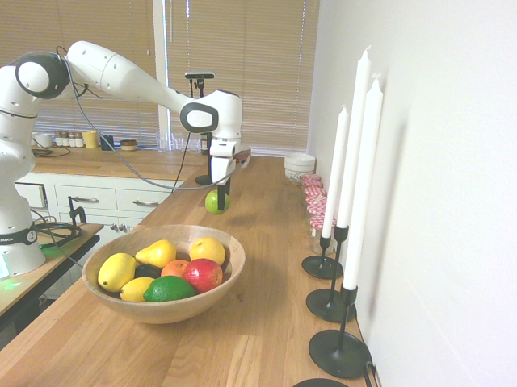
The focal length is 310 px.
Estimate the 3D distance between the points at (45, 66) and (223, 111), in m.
0.438
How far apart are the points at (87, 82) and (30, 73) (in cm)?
12.6
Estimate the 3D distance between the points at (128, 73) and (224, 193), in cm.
41.6
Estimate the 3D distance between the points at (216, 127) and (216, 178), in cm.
14.4
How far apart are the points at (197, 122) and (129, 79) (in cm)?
20.5
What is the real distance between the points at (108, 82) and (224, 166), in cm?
36.9
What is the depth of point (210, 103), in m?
0.872
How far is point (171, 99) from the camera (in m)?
0.958
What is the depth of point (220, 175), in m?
0.875
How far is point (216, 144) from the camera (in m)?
0.893
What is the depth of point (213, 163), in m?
0.871
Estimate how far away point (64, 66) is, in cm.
78.1
